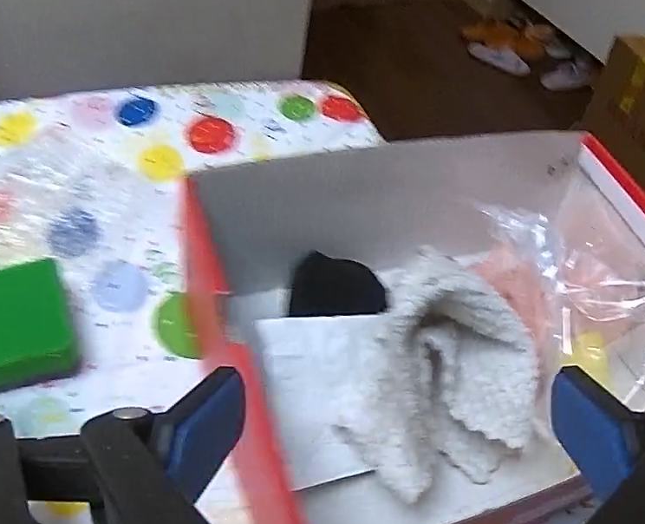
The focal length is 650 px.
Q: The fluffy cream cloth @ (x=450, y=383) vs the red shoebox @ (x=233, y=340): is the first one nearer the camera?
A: No.
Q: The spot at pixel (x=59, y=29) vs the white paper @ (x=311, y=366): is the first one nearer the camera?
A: No.
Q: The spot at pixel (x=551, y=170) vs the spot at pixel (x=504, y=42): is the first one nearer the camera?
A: Yes.
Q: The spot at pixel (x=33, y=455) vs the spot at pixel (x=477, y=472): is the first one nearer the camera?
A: Yes.
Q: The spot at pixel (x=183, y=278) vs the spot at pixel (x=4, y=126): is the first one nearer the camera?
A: Yes.
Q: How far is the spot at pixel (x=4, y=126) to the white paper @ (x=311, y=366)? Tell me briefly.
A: Looks like 363 millimeters.
